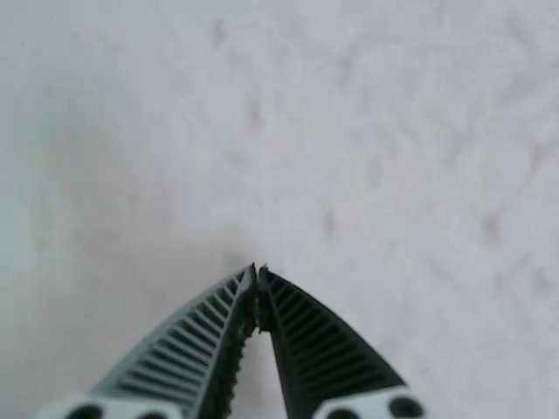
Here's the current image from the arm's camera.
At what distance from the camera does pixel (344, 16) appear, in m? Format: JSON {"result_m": 0.15}
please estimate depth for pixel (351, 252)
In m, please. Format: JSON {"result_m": 0.13}
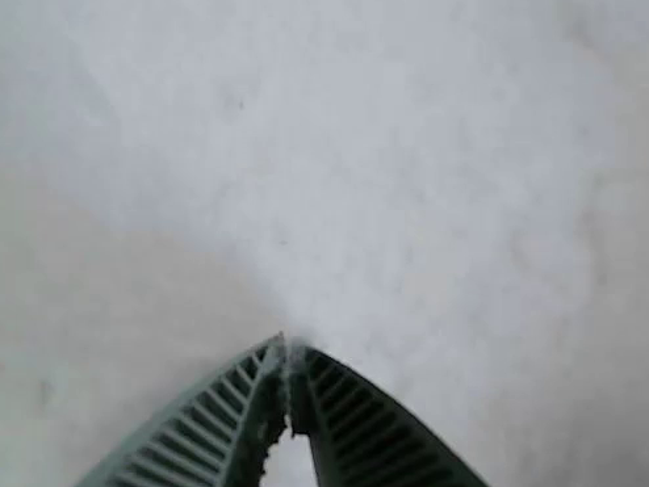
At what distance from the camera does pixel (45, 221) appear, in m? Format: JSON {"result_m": 0.14}
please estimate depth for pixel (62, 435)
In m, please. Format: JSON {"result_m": 0.14}
